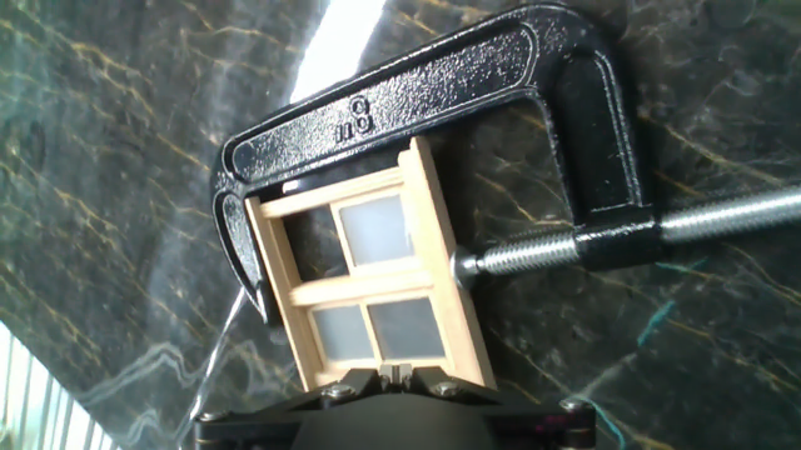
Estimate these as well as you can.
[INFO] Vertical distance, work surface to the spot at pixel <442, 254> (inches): 0.7
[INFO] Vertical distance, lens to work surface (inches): 11.2
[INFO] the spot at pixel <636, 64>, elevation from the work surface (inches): 0.0
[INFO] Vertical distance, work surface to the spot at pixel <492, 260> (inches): 0.7
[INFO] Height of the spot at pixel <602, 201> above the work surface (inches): 0.6
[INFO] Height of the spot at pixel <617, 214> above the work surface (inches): 0.7
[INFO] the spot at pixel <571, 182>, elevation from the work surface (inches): 0.8
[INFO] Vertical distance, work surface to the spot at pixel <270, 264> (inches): 0.7
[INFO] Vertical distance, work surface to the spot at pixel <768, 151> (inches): 0.0
